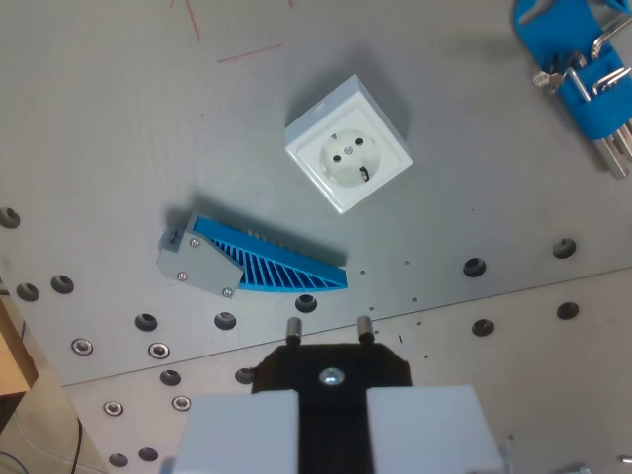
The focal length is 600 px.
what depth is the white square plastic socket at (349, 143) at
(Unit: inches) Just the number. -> 15.6
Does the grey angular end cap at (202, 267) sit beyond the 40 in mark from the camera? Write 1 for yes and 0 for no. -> 0
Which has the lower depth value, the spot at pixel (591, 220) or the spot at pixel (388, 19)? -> spot at pixel (388, 19)
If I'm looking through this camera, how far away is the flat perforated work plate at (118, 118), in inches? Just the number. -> 16.5
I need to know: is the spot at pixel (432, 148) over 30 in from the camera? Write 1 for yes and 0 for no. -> 0
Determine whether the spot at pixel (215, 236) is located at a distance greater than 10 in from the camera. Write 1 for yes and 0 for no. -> 1
